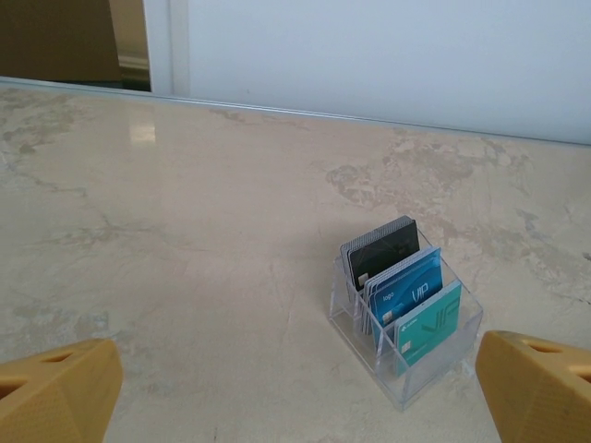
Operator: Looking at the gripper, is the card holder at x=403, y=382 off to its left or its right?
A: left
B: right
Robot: B
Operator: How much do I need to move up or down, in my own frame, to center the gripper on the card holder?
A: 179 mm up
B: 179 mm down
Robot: B
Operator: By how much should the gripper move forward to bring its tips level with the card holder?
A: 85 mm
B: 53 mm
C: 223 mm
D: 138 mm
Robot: D
